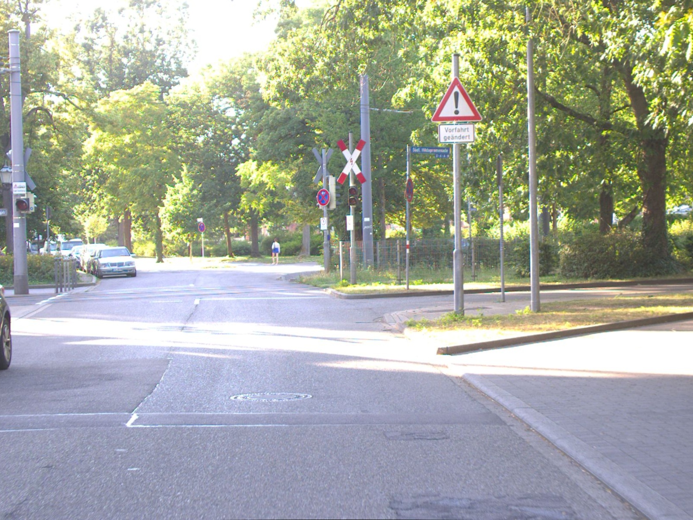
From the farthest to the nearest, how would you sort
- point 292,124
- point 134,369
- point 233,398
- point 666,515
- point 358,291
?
point 292,124, point 358,291, point 134,369, point 233,398, point 666,515

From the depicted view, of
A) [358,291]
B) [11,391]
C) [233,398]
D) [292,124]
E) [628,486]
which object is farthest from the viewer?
[292,124]

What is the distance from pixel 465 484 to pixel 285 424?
3127 mm

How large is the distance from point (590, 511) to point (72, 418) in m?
5.55

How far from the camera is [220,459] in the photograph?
10.2 metres

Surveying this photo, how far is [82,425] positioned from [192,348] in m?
8.54

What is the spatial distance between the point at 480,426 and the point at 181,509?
4.18 m

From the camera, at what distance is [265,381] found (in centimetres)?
1578

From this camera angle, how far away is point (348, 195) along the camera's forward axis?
50.9 meters

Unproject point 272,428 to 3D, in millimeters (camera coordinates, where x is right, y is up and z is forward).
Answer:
(-596, -1345, 11929)

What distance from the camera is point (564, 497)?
8.81m

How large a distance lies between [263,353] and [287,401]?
5.76 metres

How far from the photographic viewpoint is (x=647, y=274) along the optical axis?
36929 mm

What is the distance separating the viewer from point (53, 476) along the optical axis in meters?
9.48

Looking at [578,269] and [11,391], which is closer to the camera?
[11,391]

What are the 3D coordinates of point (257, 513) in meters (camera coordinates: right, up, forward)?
(-0.49, -1.40, 8.25)

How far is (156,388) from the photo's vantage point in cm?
1514

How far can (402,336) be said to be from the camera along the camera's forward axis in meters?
22.7

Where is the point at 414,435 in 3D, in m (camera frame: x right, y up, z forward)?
(0.52, -1.35, 11.53)

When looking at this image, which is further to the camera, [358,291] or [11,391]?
[358,291]

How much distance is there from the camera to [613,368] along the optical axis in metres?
16.3

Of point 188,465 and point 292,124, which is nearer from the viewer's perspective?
point 188,465

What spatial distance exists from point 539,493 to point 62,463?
3.31 metres
